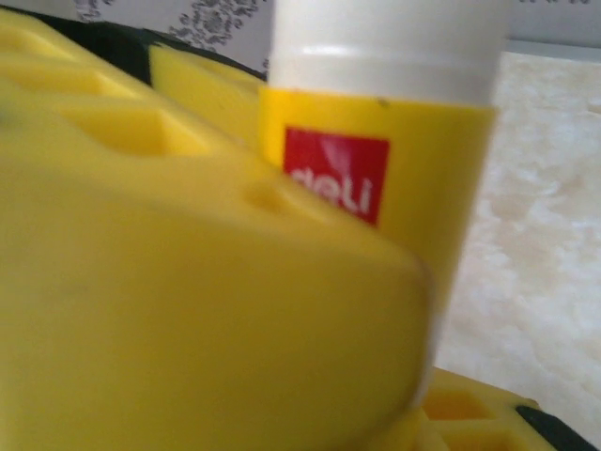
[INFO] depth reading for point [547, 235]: 14 inches.
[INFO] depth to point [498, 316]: 13 inches.
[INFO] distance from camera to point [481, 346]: 13 inches.
